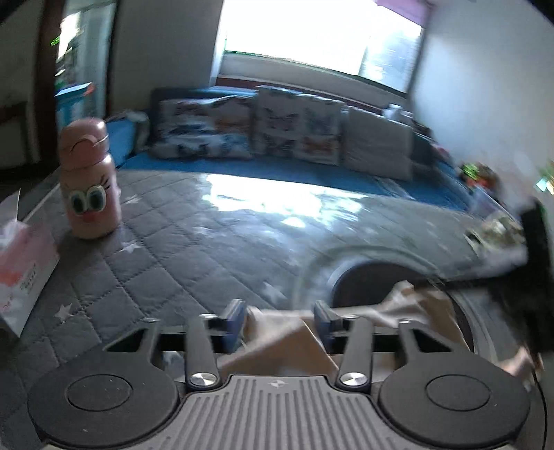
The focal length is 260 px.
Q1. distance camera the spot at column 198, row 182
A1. 44.7 centimeters

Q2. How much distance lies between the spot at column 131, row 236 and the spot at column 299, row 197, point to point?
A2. 29.9 centimeters

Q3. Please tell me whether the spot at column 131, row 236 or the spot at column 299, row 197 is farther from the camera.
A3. The spot at column 299, row 197

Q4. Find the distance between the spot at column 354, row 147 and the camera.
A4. 168.2 centimeters

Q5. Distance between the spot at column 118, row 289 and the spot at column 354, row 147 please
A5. 176.4 centimeters

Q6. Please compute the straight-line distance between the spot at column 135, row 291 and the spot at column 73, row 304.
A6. 7.6 centimeters

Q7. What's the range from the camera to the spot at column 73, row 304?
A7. 20.2 centimeters

